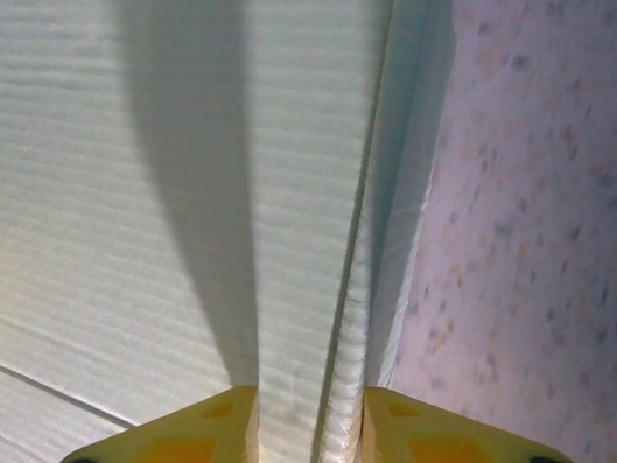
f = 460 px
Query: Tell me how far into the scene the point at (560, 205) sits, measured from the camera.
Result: 0.106 meters
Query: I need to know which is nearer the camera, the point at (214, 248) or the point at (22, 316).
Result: the point at (214, 248)
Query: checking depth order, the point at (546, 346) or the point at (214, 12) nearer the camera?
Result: the point at (214, 12)
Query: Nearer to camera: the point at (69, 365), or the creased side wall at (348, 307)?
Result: the creased side wall at (348, 307)
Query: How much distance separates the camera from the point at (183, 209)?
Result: 0.094 meters
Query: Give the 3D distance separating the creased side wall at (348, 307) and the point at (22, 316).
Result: 0.091 meters
